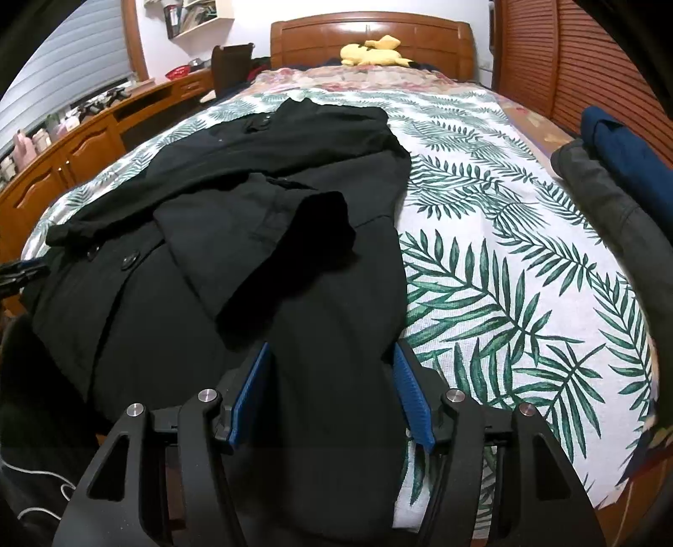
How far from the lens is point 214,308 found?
0.123 metres

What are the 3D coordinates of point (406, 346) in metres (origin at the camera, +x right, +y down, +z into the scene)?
(0.033, 0.029, 0.106)

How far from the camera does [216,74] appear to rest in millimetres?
1002

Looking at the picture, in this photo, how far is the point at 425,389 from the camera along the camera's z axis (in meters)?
0.078

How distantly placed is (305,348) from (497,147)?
1.492 feet

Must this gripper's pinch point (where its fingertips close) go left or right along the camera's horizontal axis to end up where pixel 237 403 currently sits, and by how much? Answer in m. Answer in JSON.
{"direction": "left", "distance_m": 0.030}

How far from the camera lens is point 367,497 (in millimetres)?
72

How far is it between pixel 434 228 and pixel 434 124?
0.362 metres

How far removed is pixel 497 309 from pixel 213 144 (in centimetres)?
44.9

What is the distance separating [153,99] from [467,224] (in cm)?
183.1

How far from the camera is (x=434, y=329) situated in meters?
0.121

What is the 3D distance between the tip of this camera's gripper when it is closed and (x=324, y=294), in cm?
3.0

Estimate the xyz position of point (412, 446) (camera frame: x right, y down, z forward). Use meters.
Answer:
(0.036, 0.071, 0.089)

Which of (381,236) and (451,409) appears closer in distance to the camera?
(451,409)

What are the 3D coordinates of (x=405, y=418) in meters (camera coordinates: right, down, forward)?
(0.032, 0.058, 0.093)

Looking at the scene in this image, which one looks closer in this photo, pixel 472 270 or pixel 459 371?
pixel 459 371

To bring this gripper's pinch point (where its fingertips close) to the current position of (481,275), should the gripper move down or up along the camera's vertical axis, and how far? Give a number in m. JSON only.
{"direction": "up", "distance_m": 0.039}

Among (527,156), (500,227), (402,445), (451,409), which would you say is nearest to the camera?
(451,409)

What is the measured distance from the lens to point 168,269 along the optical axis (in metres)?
0.165

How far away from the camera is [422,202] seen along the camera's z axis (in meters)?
0.218

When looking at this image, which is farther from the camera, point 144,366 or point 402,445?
point 144,366

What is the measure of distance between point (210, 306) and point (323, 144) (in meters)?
0.229

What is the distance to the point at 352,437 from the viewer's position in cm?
9.1

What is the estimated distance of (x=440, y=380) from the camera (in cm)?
8.2

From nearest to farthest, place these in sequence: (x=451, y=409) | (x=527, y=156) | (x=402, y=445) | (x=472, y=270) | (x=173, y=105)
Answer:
1. (x=451, y=409)
2. (x=402, y=445)
3. (x=472, y=270)
4. (x=527, y=156)
5. (x=173, y=105)

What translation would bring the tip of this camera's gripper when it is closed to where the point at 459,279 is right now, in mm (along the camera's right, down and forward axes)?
(78, -36, 14)

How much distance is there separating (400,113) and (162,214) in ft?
1.693
